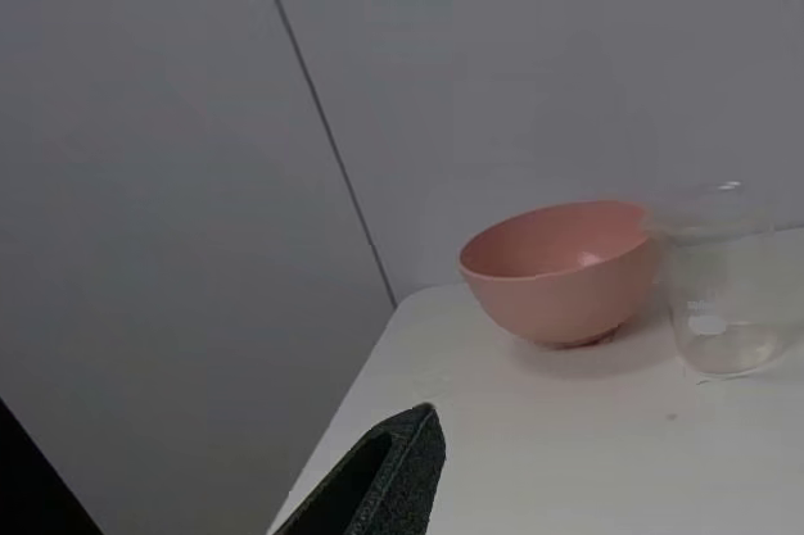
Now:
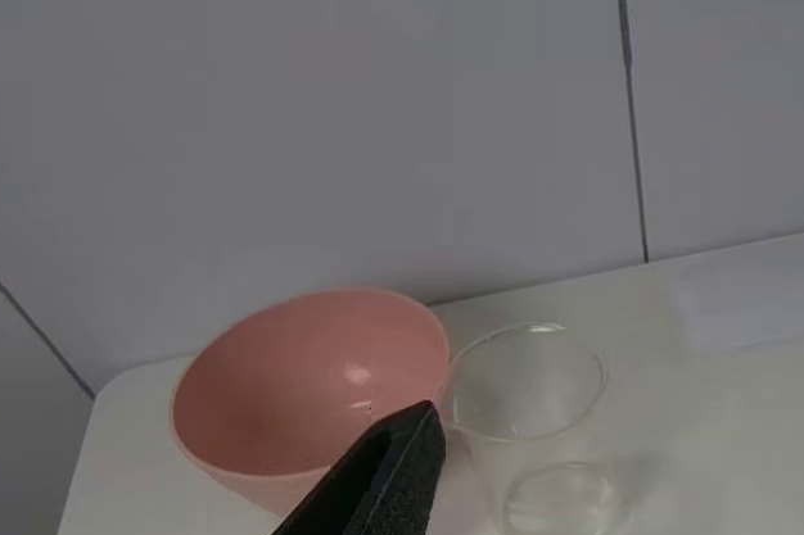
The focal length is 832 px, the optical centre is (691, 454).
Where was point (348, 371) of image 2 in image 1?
[581, 257]
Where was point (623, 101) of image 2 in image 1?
out of view
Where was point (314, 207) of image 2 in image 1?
[568, 152]
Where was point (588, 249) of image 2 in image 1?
[774, 204]
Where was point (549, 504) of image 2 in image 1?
[720, 347]
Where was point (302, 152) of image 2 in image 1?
[566, 106]
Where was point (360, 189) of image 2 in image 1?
[603, 139]
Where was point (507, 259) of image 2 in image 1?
[708, 209]
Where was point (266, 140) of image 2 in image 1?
[543, 96]
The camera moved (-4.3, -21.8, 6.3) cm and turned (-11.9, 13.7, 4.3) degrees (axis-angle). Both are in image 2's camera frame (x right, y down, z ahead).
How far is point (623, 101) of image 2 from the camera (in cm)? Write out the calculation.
Same point in image 1: out of view, so can't triangulate
Depth ≈ 52.9 cm
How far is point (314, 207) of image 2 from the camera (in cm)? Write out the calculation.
Same point in image 1: (568, 152)
Lens distortion: small
Without the rotation = (568, 152) rotated by (11.9, -13.7, -4.3) degrees = (291, -76)
Disparity in y = -76 - 207 = -283 px
Pixels from centre = -76 - 454 = -530 px
Depth = (focal length · move down - pixels from centre · move ahead) / disparity = (832 · (-21.8) - (-530) · 6.3) / (-283) = (-18137.6 - (-3339)) / (-283) = -14798.6 / (-283) = 52.3 cm
